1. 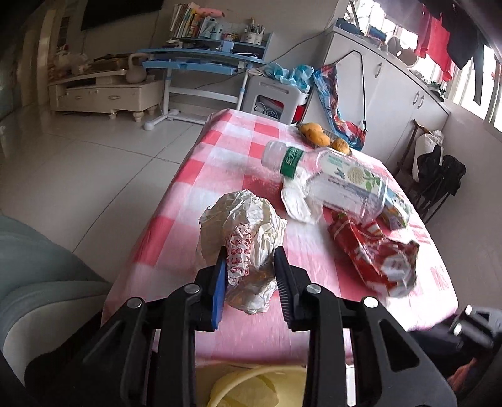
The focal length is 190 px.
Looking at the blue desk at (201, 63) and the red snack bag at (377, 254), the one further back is the blue desk.
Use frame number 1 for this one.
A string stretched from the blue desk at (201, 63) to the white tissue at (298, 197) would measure 99.2 cm.
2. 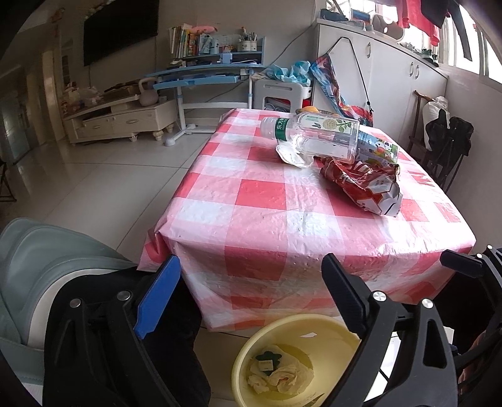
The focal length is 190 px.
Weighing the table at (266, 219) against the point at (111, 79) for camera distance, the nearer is the table at (266, 219).
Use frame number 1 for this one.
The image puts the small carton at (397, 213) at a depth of 22.5 cm.
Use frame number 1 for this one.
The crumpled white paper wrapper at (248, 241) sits 11.0 cm from the camera.
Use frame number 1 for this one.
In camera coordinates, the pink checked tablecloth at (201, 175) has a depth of 23.4 cm.
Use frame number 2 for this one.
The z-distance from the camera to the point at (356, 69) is 95.9 cm.
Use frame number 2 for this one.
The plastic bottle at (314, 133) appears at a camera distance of 26.1 cm.
